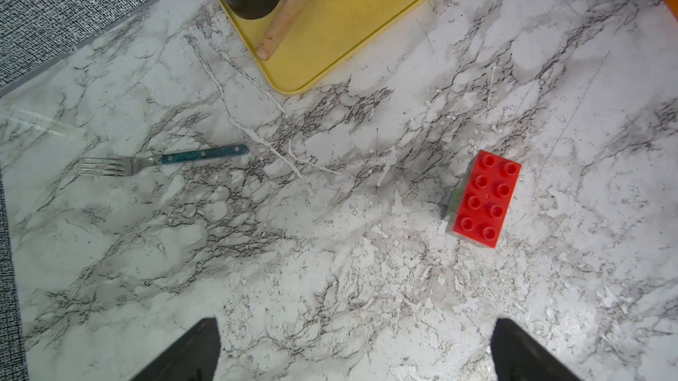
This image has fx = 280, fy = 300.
Identify whether the fork at (164, 162) is left or right of the gripper in the image.
left

How far past the fingertips, in the pointing direction, is the fork at (164, 162)?
26.4cm

